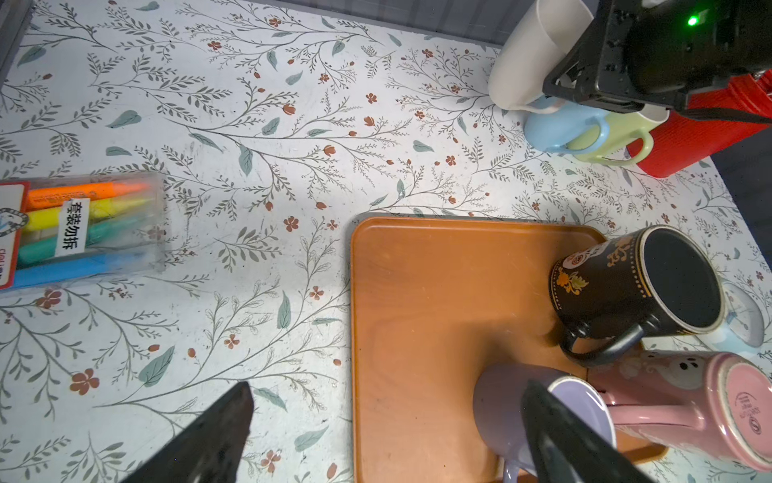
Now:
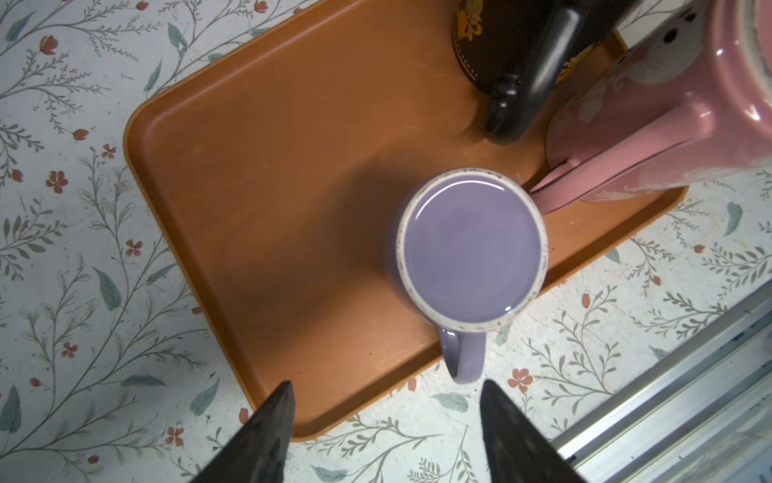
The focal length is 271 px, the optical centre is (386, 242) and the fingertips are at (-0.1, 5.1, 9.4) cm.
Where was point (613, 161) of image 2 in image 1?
[644, 414]
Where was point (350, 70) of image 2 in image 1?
[489, 262]
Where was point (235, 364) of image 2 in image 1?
[355, 424]
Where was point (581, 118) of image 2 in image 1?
[621, 373]
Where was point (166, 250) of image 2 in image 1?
[337, 307]
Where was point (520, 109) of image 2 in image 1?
[599, 354]
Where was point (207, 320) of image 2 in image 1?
[351, 376]
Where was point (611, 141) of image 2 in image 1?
[642, 400]
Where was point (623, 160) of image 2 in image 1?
[650, 417]
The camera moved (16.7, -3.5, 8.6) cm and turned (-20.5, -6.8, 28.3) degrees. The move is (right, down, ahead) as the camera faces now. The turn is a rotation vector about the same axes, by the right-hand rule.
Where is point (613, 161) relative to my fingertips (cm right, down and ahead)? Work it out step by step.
Match in image 1: (644, 414)
Lens distortion: small
Corrected for the turn = (644, 414) rotated by (20.5, 6.8, -28.3) degrees = (722, 166)
Parallax in x = 722 - 613 = 109 px
Pixels from centre = 722 - 386 = 336 px
Depth = (focal length · move right - pixels from centre · move ahead) / parallax = (271 · 16.7 - 336 · 8.6) / 109 = (4525.7 - 2889.6) / 109 = 1636.1 / 109 = 15.0 cm
Right of the camera ≈ 12.6 cm
Down from the camera ≈ -4.2 cm
From the fingertips = (right, down, depth) - fingertips = (12.6, -4.2, 15.0) - (-0.1, 5.1, 9.4) = (12.7, -9.3, 5.6) cm
Is that point where the fingertips would close? no
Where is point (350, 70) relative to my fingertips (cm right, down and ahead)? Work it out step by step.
Match in image 1: (489, 262)
Lens distortion: small
Corrected for the turn = (489, 262) rotated by (20.5, 6.8, -28.3) degrees = (507, 97)
Parallax in x = 507 - 350 = 157 px
Pixels from centre = 507 - 386 = 121 px
Depth = (focal length · move right - pixels from centre · move ahead) / parallax = (271 · 16.7 - 121 · 8.6) / 157 = (4525.7 - 1040.6) / 157 = 3485.1 / 157 = 22.2 cm
Right of the camera ≈ -3.0 cm
Down from the camera ≈ -13.2 cm
From the fingertips = (right, down, depth) - fingertips = (-3.0, -13.2, 22.2) - (-0.1, 5.1, 9.4) = (-2.9, -18.3, 12.8) cm
Is that point where the fingertips would close? no
